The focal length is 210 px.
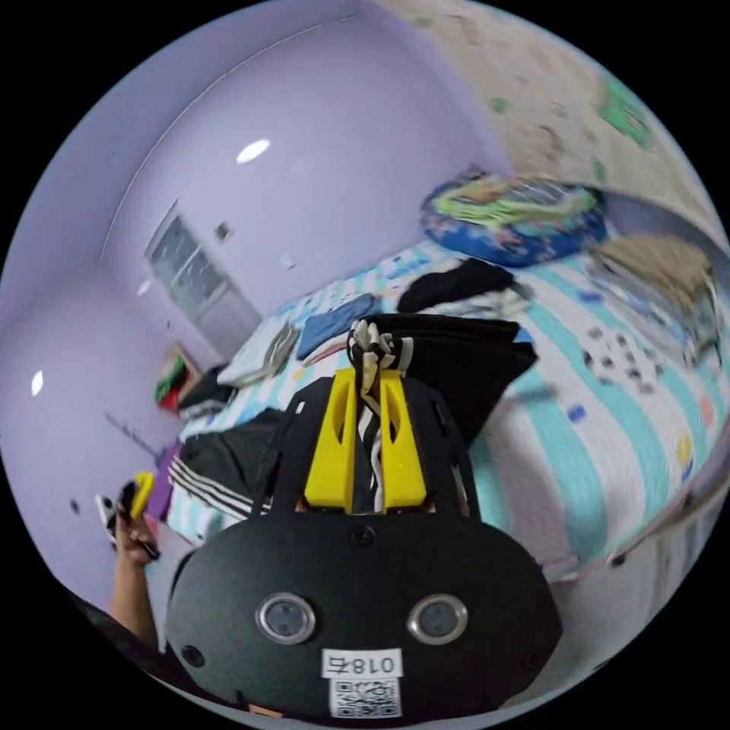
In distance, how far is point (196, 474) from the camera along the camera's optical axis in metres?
0.520

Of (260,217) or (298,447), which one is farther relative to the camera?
(260,217)

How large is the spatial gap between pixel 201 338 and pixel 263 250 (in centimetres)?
142.6

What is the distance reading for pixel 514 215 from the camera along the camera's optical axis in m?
0.500

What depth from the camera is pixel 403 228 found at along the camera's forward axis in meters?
1.356

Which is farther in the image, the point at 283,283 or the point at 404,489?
the point at 283,283

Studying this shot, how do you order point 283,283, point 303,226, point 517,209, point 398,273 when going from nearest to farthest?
point 517,209 → point 398,273 → point 303,226 → point 283,283

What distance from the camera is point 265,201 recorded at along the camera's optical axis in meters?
1.213

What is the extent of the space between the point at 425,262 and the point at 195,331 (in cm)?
259.5

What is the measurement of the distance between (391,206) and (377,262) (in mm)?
438

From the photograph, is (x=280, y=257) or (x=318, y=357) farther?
(x=280, y=257)

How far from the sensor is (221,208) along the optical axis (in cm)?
120.6

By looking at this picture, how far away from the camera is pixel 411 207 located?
4.107 feet

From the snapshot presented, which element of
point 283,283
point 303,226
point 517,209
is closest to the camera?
point 517,209

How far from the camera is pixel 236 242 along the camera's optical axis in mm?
1424

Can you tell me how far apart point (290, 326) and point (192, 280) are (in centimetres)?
167.9

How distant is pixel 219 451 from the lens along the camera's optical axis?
0.561 metres

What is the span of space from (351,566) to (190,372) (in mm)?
3115

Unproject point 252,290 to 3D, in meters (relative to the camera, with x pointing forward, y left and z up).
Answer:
(1.725, 1.060, 0.765)

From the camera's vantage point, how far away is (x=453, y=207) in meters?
0.890

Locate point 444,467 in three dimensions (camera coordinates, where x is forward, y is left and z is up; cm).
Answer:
(6.8, -2.6, -3.2)

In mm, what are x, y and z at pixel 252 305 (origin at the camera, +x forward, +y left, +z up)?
(1834, 1118, 655)

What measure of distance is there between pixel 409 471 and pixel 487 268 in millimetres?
624
